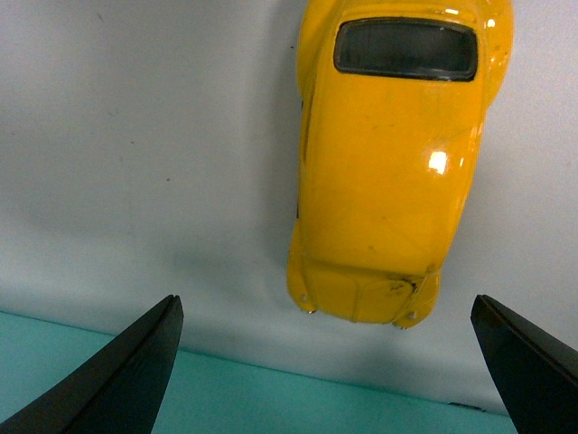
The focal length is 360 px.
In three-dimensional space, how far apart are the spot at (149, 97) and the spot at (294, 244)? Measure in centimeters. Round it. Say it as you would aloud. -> Seven centimetres.
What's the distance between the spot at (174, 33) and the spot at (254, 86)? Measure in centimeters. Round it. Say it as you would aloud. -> Three centimetres.
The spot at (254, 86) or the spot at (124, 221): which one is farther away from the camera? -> The spot at (124, 221).
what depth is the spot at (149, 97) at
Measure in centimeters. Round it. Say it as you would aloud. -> Twelve centimetres.
